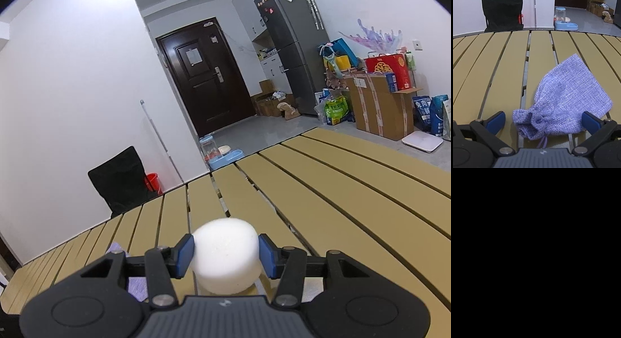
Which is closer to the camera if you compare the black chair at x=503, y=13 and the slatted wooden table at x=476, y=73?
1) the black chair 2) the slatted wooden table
2
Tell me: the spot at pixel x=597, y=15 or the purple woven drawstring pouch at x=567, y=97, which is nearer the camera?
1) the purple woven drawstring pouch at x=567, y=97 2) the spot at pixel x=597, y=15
1
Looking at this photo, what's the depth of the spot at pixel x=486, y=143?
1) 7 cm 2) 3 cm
1
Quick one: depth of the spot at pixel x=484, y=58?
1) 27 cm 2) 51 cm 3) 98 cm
1
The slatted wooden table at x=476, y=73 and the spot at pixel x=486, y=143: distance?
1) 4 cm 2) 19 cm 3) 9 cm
2
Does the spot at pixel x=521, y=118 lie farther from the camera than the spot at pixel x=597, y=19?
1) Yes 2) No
2
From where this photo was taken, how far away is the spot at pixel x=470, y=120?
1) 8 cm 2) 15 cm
2
